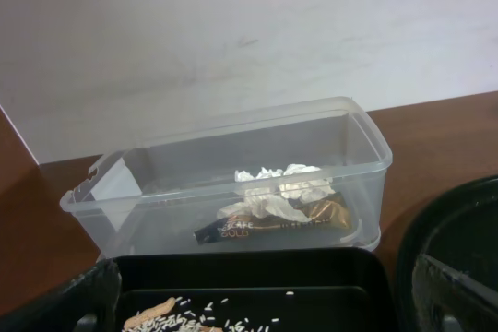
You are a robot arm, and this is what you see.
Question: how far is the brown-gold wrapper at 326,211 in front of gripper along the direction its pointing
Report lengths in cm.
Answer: Along where the gripper points, the separation between its tips and the brown-gold wrapper at 326,211 is 18.2 centimetres.

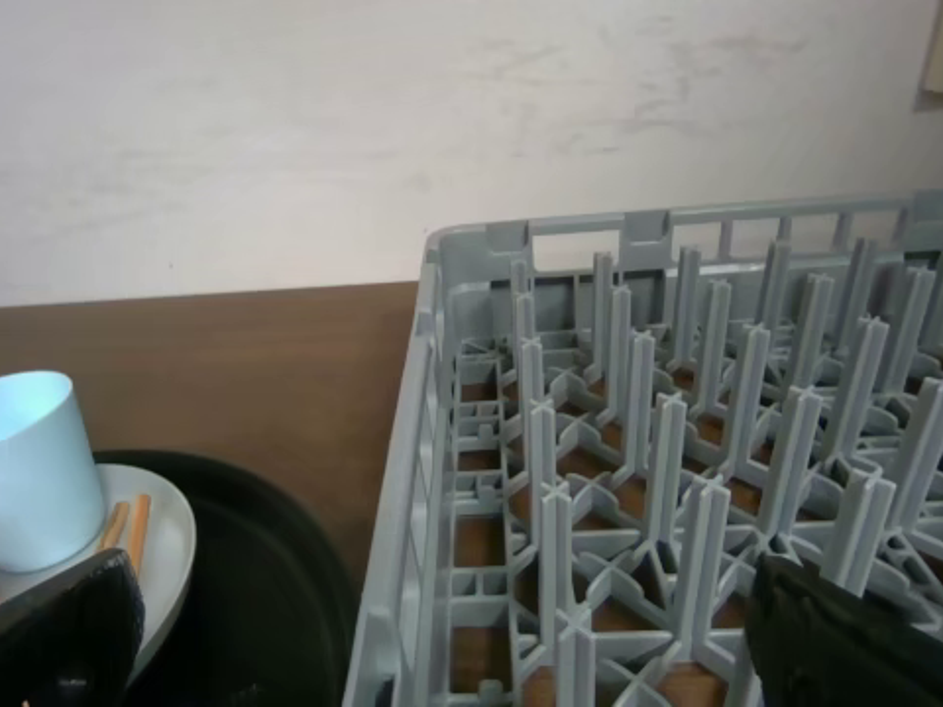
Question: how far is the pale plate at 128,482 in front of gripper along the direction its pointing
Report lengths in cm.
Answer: Along where the gripper points, the separation between its tips and the pale plate at 128,482 is 22.0 centimetres.

